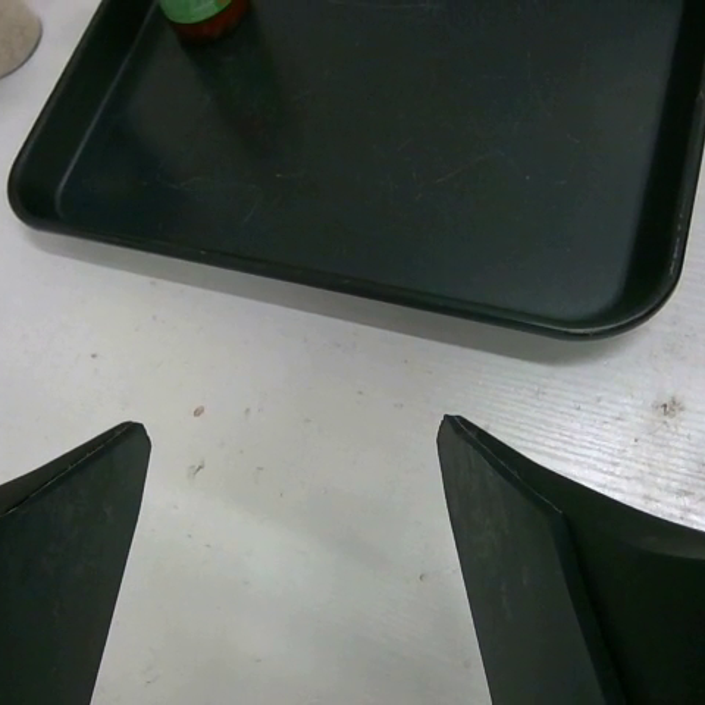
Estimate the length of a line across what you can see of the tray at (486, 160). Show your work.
True size ≈ 34.3 cm
Edges: (13, 168), (698, 168)
Size in pixels = 698 - 13 = 685 px
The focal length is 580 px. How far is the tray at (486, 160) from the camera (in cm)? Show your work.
Distance = focal length · true size / size in pixels = 580 · 34.3 / 685 = 29.0 cm
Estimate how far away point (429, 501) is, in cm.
23.5
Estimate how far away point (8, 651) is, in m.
0.081
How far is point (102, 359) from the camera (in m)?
0.299
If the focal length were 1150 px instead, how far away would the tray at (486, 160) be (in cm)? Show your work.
Distance = focal length · true size / size in pixels = 1150 · 34.3 / 685 = 57.6 cm
